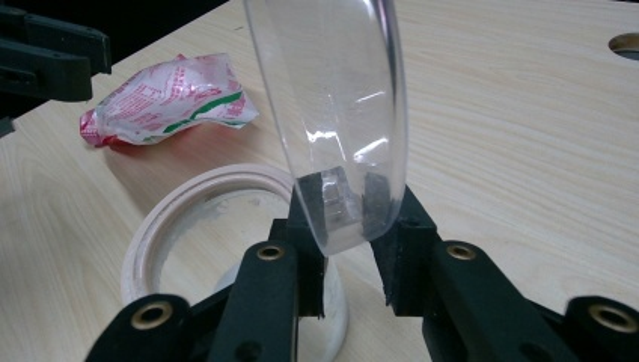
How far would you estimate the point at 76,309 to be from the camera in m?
0.223

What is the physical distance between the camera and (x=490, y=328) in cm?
5.2

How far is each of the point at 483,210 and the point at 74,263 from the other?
30.1cm

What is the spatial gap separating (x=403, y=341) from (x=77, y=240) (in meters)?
0.260

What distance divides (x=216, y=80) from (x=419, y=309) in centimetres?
26.1

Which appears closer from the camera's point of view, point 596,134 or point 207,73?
point 596,134

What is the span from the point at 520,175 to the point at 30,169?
0.456m

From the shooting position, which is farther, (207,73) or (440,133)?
(207,73)

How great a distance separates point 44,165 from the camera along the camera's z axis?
34.0 cm

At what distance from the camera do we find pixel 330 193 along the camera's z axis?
0.086 metres

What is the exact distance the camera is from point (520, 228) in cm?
20.2

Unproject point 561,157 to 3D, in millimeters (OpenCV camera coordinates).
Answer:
(172, -17, 229)

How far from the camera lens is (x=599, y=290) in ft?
0.563

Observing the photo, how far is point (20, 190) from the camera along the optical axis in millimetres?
320

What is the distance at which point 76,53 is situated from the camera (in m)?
0.187

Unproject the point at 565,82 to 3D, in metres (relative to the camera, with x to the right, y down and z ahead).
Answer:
(0.212, -0.085, 0.277)

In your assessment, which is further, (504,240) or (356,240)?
(504,240)

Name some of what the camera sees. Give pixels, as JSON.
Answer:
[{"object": "clear round lid", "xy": [332, 113]}]
